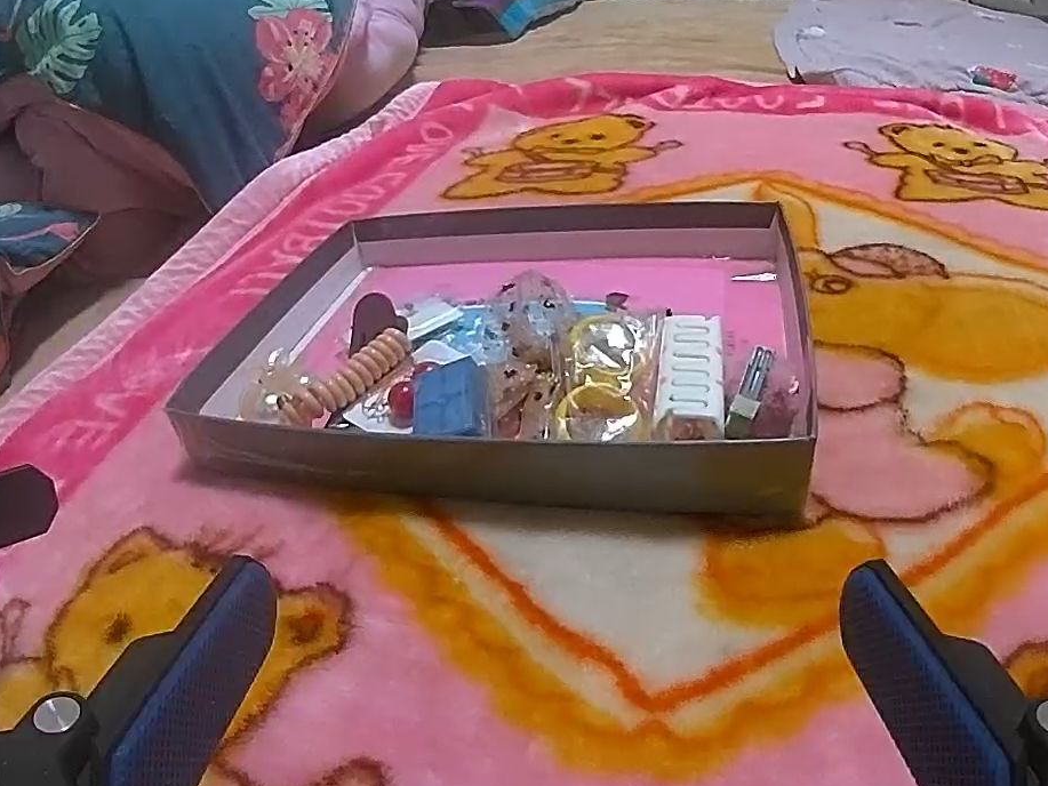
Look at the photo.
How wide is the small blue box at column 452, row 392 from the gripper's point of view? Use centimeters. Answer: 3.3 cm
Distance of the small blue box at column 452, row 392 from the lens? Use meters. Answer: 0.295 m
